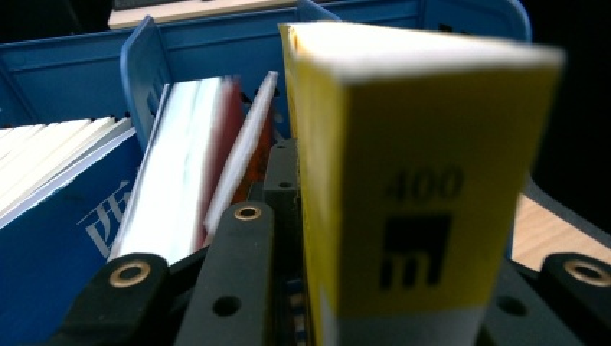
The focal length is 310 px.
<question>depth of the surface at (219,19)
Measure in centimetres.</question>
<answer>17.7 cm</answer>
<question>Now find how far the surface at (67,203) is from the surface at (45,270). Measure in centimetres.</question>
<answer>2.2 cm</answer>
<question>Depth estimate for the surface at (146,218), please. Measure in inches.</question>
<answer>3.4 in</answer>
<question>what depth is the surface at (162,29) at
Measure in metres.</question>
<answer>0.173 m</answer>
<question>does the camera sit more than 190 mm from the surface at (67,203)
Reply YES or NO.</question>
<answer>NO</answer>
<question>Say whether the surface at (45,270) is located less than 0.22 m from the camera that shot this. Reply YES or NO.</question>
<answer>YES</answer>
